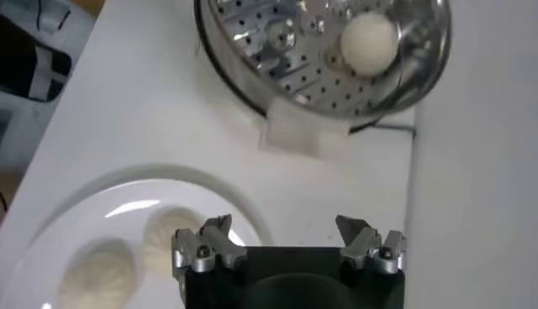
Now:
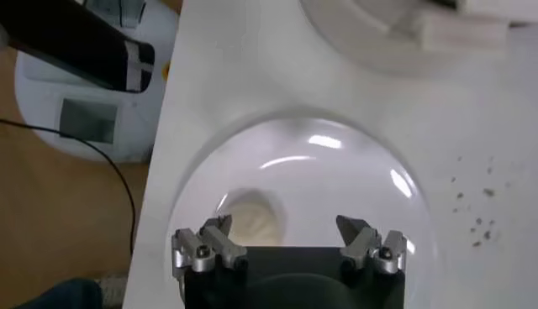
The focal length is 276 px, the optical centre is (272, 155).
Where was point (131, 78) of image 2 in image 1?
[37, 86]
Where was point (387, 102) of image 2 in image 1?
[256, 169]
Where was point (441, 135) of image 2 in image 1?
[296, 202]
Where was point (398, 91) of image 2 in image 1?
[267, 161]
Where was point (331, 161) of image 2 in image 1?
[196, 216]
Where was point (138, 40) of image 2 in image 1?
[53, 48]
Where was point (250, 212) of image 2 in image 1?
[111, 257]
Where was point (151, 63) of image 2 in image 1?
[65, 74]
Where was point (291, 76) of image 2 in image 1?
[175, 136]
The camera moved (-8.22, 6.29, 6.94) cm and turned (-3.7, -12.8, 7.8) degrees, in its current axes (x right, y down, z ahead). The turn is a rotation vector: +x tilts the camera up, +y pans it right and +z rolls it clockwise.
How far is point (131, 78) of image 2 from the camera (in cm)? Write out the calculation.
Same point in image 1: (37, 86)
Lens distortion: small
Corrected for the turn = (37, 86) rotated by (3.7, 12.8, -7.8) degrees = (118, 103)
Disparity in y = 103 − 78 = 25 px
Pixels from centre = 103 − 155 = -52 px
Depth = (focal length × move down − pixels from centre × move ahead) / disparity = (276 × 6.29 − (-52) × 6.94) / 25 = (1736.04 − (-360.88)) / 25 = 2096.92 / 25 = 83.9 cm
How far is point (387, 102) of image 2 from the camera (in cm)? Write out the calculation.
Same point in image 1: (256, 169)
Lens distortion: small
Corrected for the turn = (256, 169) rotated by (3.7, 12.8, -7.8) degrees = (319, 149)
Disparity in x = 319 − 387 = -68 px
Pixels from centre = 319 − 272 = 47 px
Depth = (focal length × move right − pixels from centre × move ahead) / disparity = (276 × (-8.22) − 47 × 6.94) / (-68) = (-2268.72 − 326.18) / (-68) = -2594.9 / (-68) = 38.2 cm
